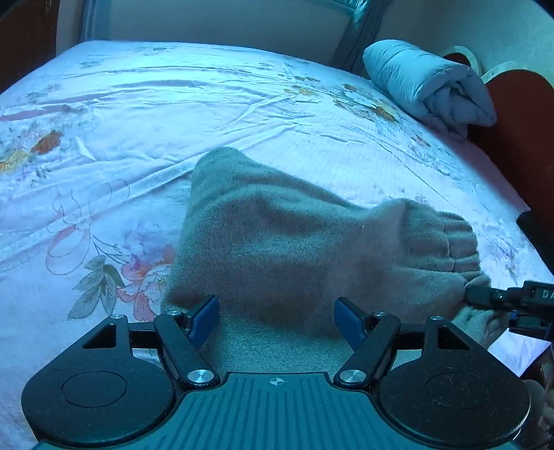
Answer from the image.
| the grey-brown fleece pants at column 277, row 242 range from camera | 16.8cm |
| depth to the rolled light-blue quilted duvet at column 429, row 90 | 71.0cm |
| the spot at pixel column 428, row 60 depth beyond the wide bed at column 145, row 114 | 34.1cm |
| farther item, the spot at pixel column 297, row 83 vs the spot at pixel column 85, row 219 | the spot at pixel column 297, row 83 |
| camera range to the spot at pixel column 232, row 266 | 15.9cm |
